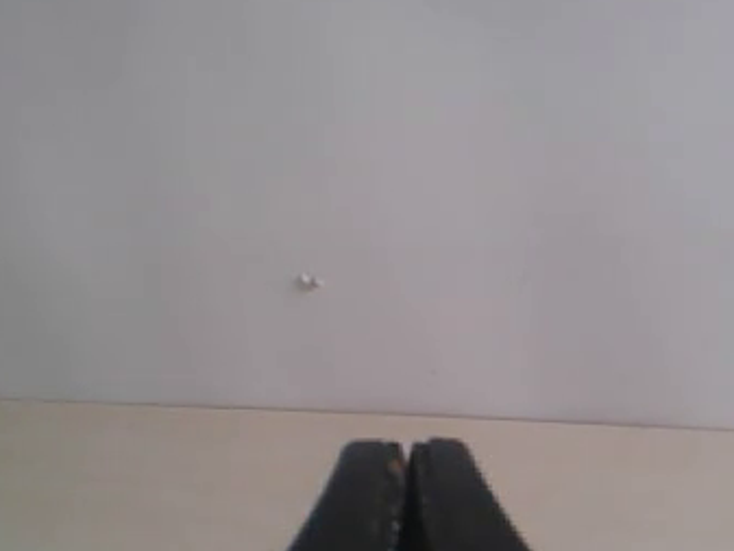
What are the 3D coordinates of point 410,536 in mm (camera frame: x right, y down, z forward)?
(4, 23, 98)

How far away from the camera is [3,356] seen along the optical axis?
875mm

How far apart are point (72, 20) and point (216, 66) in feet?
0.315

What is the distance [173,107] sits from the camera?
2.257ft

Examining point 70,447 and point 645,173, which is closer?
point 645,173

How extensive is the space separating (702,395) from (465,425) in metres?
0.175

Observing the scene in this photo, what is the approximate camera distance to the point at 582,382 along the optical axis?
2.377 feet

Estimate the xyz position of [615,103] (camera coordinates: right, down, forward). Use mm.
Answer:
(140, -97, 597)

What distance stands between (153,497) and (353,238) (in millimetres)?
246

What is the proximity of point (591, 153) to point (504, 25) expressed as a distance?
0.303ft

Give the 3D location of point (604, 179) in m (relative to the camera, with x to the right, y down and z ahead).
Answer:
(0.140, -0.056, 0.627)

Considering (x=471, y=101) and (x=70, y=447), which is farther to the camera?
(x=70, y=447)

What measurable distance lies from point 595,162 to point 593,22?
3.41 inches

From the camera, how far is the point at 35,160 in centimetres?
74.6

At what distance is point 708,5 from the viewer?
55.1cm

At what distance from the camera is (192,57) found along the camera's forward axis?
662 millimetres

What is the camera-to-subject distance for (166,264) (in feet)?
2.522

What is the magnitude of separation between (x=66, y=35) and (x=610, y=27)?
0.339 metres

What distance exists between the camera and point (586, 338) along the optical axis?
2.299 ft

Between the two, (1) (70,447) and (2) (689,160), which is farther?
(1) (70,447)

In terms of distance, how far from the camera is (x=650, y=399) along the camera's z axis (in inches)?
28.15
